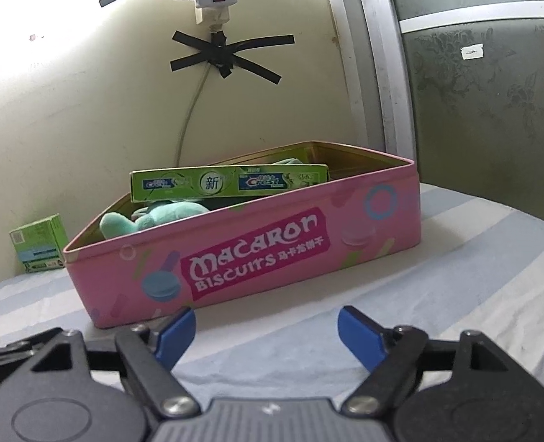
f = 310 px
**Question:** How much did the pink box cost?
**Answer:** Can't tell from the photo.

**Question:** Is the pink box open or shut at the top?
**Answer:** It's open.

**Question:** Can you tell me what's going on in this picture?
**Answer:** A gripper with two blue-tipped fingers is in front of an open pink macaron biscuit box on a striped cloth, with a long green box resting across its top, a soft mint-coloured item inside and another green box off to the left.

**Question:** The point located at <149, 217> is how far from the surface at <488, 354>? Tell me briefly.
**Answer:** Looks like 0.255 m.

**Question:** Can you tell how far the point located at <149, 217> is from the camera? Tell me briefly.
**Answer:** The point located at <149, 217> sits about 0.254 m away.

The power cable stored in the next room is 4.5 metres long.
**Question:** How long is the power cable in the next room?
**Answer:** The power cable in the next room is 4.5 metres long.

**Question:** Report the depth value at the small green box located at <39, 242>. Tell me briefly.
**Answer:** 0.371 m, roughly.

